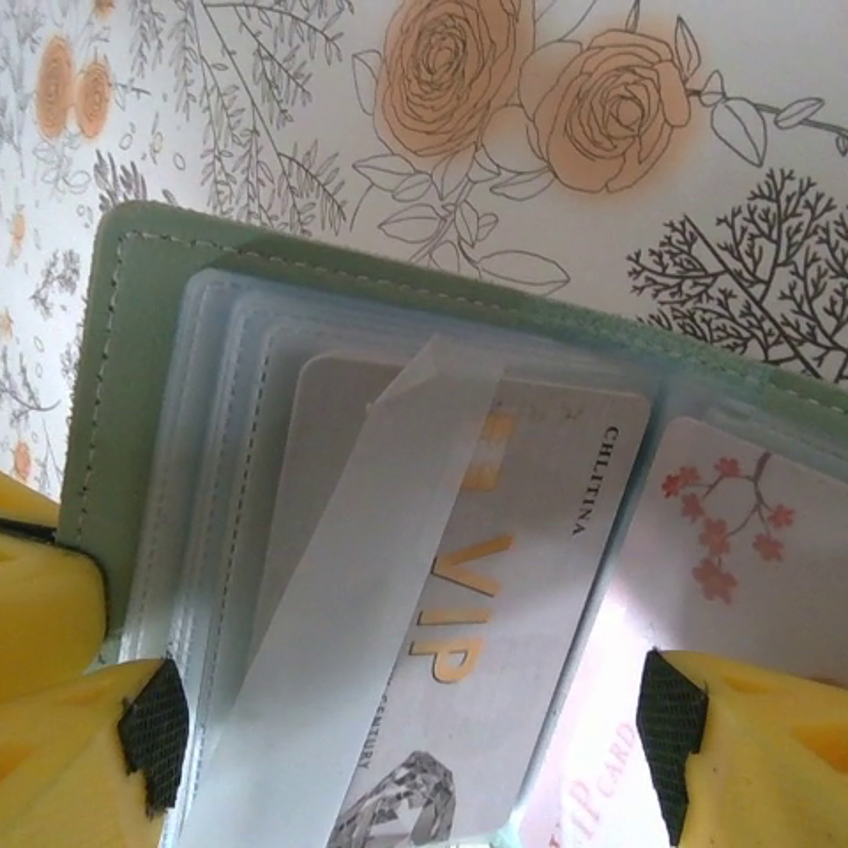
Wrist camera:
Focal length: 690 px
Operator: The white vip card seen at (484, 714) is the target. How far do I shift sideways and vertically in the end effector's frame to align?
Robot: 0.012 metres right and 0.022 metres down
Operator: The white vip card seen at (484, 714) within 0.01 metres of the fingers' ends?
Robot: no
